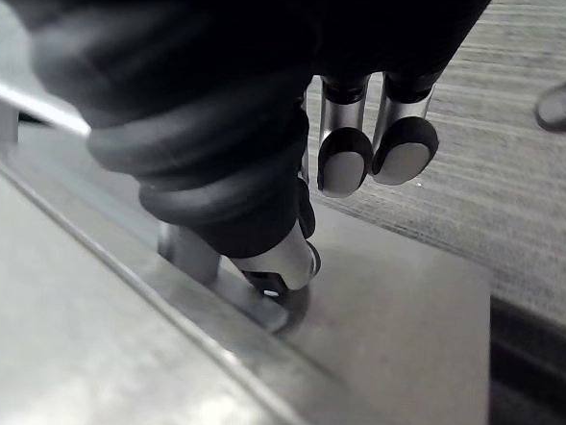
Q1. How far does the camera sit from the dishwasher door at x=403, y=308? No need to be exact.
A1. 14cm

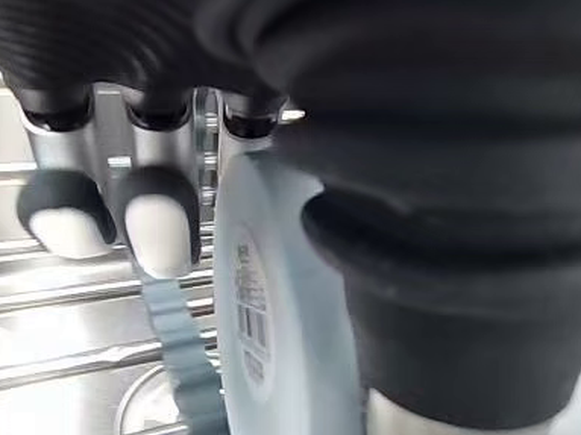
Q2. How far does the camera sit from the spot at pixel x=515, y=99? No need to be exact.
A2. 5cm

